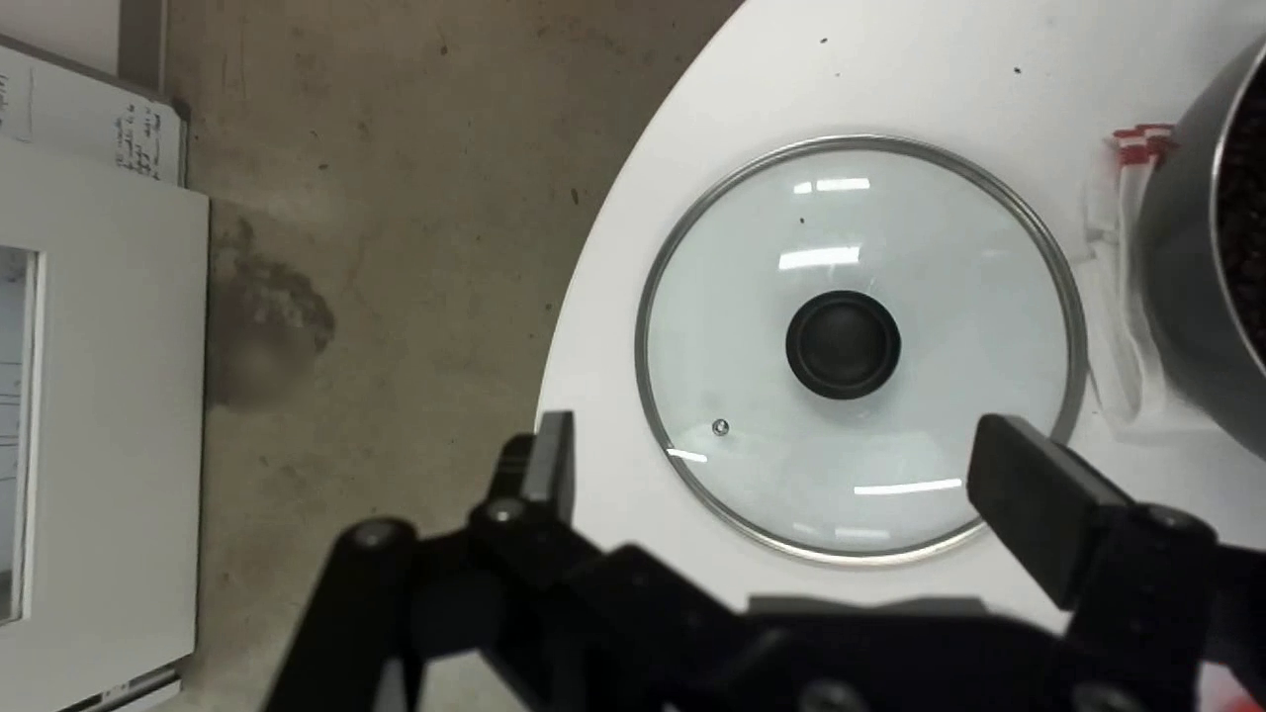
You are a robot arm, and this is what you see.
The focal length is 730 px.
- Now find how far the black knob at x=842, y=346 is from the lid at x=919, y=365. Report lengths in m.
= 0.066
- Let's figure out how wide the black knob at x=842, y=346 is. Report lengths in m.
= 0.059
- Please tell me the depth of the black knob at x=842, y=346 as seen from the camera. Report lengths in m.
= 0.383
